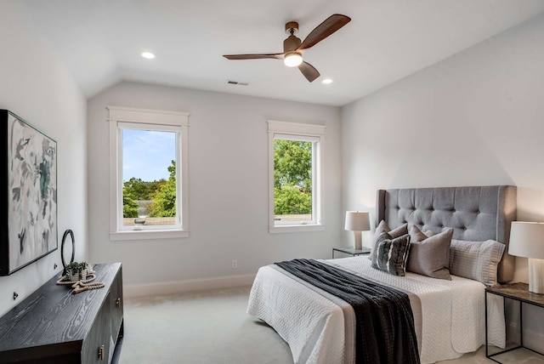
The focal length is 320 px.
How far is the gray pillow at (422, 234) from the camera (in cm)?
322.5
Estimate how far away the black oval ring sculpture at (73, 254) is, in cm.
260.7
